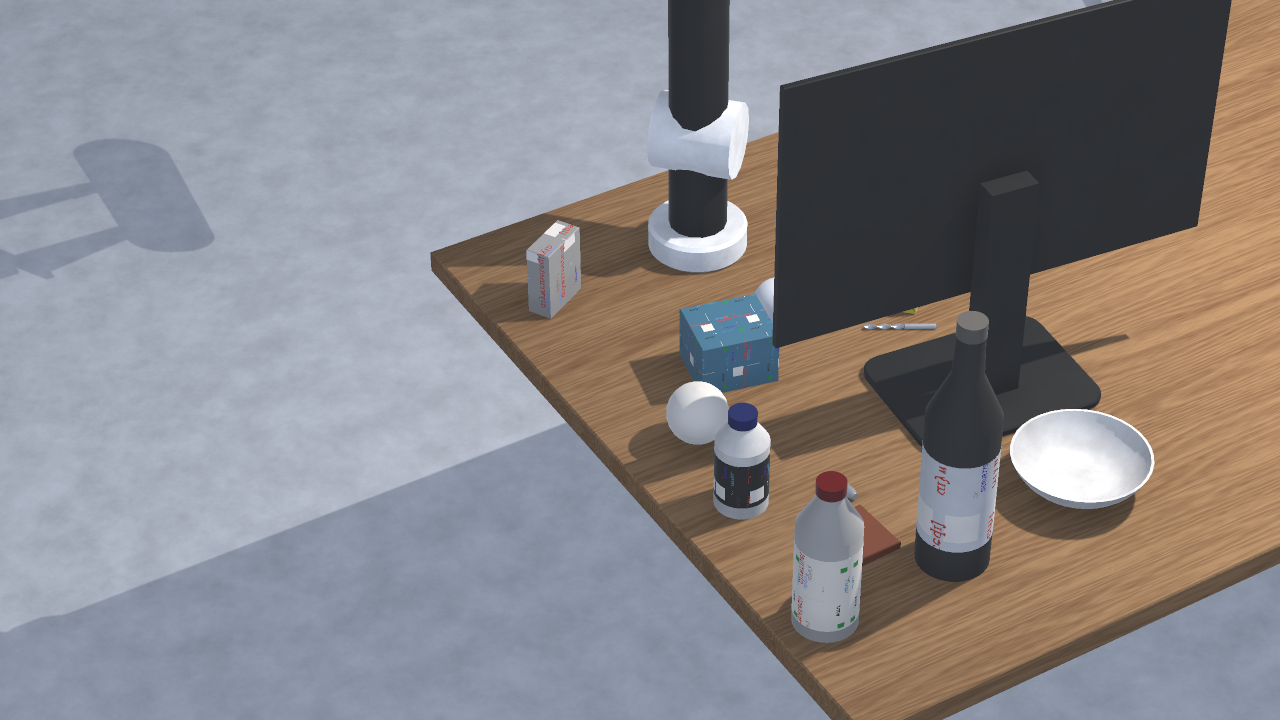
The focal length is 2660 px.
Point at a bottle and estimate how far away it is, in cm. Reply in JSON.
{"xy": [960, 463], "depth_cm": 255.5}
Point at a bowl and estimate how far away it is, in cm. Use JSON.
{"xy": [1081, 458], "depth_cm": 279.1}
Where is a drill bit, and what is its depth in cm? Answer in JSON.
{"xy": [903, 326], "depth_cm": 296.8}
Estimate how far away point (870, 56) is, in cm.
471.3
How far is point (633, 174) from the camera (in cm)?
443.3
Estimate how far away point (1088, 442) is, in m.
2.799
